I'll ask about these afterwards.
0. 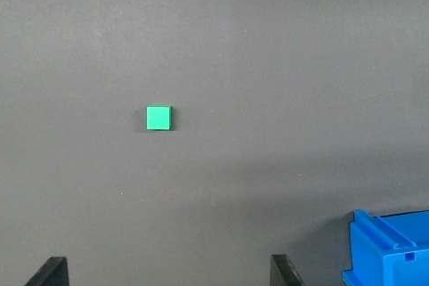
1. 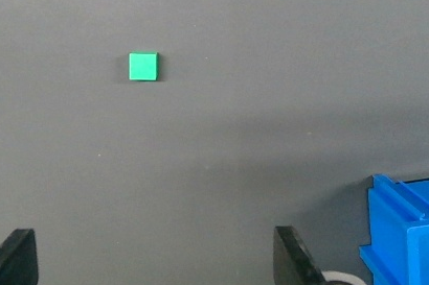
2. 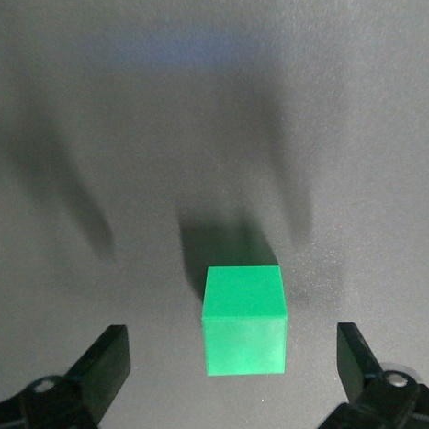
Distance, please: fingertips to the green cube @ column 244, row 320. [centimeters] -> 2.9 cm
